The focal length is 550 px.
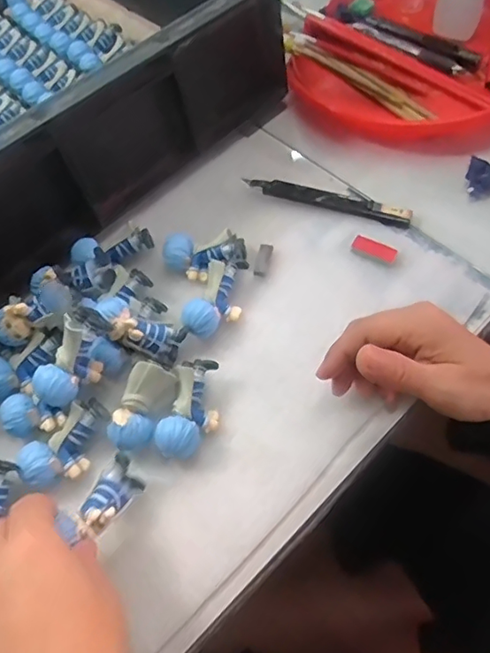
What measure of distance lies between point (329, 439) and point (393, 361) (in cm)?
8.0

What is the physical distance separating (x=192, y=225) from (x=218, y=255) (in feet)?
0.196

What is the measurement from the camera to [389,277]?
403mm

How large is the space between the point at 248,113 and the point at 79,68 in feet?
0.610

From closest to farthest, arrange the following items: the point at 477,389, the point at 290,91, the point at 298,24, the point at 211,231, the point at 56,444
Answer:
the point at 477,389 < the point at 56,444 < the point at 211,231 < the point at 290,91 < the point at 298,24

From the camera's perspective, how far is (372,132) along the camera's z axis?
1.541 feet

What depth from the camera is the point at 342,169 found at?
1.526ft

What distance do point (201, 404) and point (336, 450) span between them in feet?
0.305

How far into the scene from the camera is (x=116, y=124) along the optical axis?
0.408 metres

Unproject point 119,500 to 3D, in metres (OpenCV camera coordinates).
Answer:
(-0.072, 0.100, 0.330)

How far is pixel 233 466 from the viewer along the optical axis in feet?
1.155

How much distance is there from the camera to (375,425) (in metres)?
0.356

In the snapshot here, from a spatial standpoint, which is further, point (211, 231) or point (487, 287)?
point (211, 231)

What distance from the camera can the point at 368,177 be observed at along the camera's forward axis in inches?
17.87

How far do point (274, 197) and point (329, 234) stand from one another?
57 millimetres

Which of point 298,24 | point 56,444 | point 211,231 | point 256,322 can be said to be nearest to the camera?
point 56,444

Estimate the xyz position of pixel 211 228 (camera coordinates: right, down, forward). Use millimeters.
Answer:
(-27, -81, 450)

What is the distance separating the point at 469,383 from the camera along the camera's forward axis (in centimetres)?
30.6

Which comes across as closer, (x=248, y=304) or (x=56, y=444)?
(x=56, y=444)

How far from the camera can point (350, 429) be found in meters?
0.355

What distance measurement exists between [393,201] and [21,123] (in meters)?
0.285

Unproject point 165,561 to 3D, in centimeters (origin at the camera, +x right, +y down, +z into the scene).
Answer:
(-4.5, 13.5, 33.2)

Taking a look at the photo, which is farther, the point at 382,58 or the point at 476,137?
the point at 382,58
